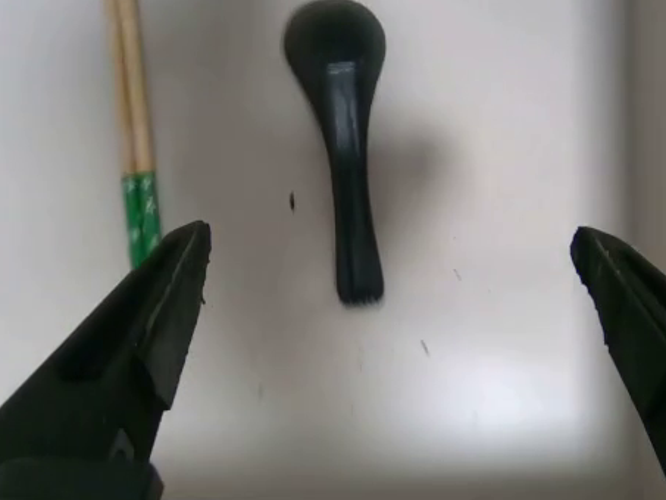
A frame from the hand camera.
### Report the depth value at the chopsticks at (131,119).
From the lens, the chopsticks at (131,119) are about 238 mm away.

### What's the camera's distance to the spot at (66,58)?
From the look of it, the spot at (66,58) is 238 mm from the camera.

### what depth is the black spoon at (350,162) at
In camera coordinates, the black spoon at (350,162) has a depth of 227 mm.

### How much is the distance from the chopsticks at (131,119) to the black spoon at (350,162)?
The real-world distance between the chopsticks at (131,119) and the black spoon at (350,162) is approximately 109 mm.

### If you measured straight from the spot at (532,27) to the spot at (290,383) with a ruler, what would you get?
The distance separating the spot at (532,27) and the spot at (290,383) is roughly 221 mm.

